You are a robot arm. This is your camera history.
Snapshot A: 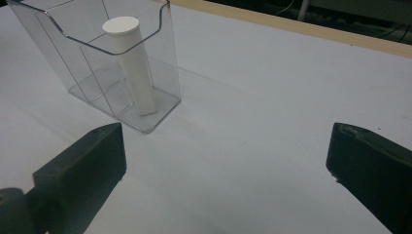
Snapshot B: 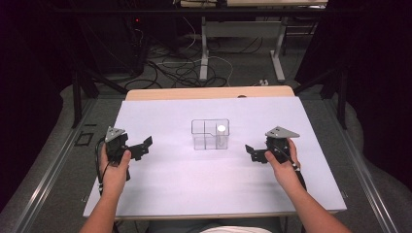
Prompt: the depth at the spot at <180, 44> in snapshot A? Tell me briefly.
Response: Roughly 0.31 m from the viewpoint.

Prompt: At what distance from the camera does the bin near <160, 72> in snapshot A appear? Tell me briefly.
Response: Its depth is about 0.18 m.

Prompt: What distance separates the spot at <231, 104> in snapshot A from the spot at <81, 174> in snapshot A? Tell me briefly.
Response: Roughly 0.18 m in a straight line.

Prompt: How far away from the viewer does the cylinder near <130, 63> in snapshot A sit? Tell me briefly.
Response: I'd estimate 0.15 m.

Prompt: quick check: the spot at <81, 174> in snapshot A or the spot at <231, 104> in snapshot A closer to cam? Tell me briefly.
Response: The spot at <81, 174> in snapshot A, I think.

